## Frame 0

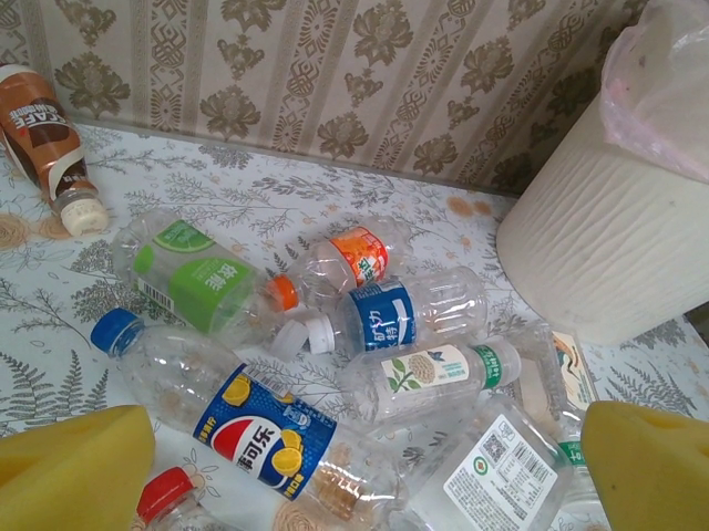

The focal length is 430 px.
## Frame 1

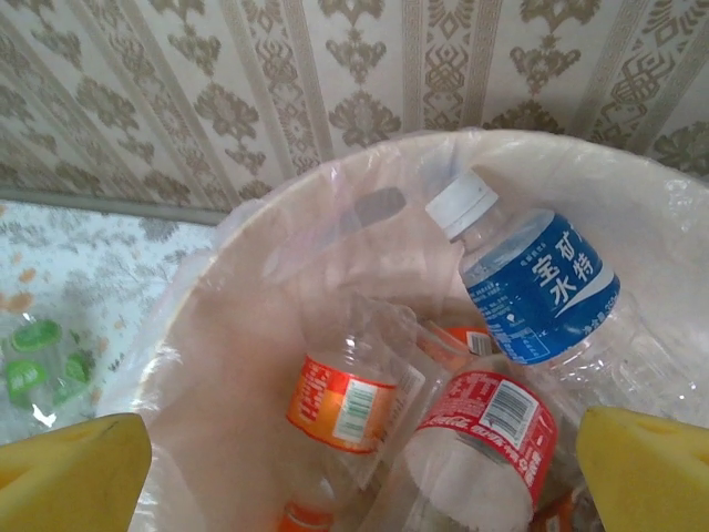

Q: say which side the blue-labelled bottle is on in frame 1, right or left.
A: right
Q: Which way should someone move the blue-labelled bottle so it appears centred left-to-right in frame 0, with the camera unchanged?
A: right
